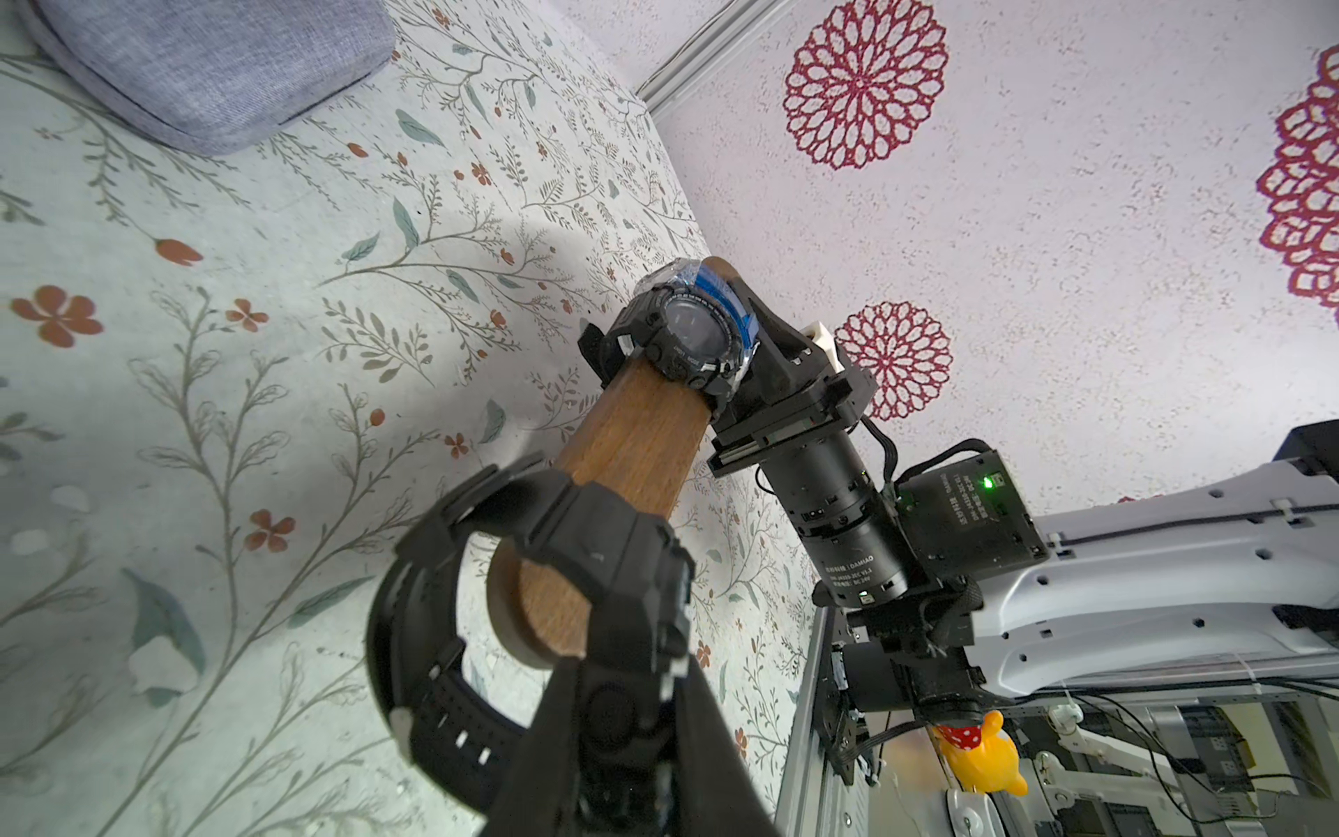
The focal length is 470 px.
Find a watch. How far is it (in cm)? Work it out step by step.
Pixel: (685, 321)
Opposite edges: (633, 296), (725, 403)
Span in pixels = √((725 − 633)² + (403 − 296)²) = 141 px
Actual span ≈ 6.6 cm
Distance from the camera = focal length × actual span ÷ span in pixels = 470 × 6.6 ÷ 141 = 22.0 cm
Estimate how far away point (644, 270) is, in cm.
45.7
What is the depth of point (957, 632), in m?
0.268
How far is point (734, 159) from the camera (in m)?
0.773
